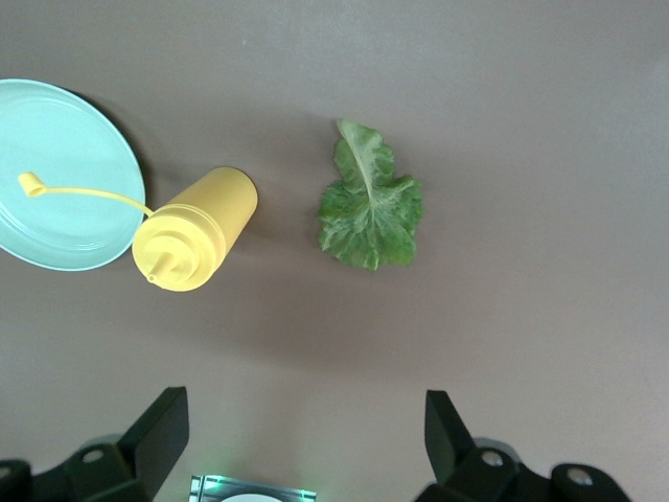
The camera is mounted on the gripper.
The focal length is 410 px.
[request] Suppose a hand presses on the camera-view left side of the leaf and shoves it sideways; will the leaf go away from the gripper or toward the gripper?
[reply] away from the gripper
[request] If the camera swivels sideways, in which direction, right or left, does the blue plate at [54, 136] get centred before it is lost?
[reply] left
